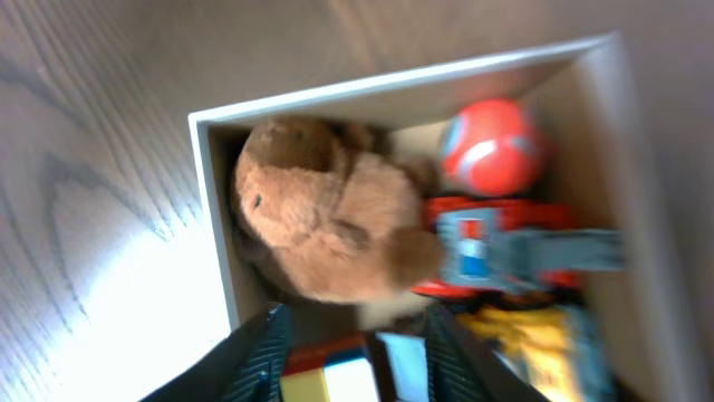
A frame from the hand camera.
> Please report the distance between the fingertips and the red ball at 494,150. Measure in mm.
137 millimetres.
> What forward distance along the tool axis separates the fingertips from the brown plush toy at 328,200 in mm?
82 millimetres.
> Tell me the gap between the fingertips and the box at 630,303. Measure in mm.
156 millimetres.
> Does the end effector need a leftward or rightward shift to align with the brown plush toy at 328,200?
Left.
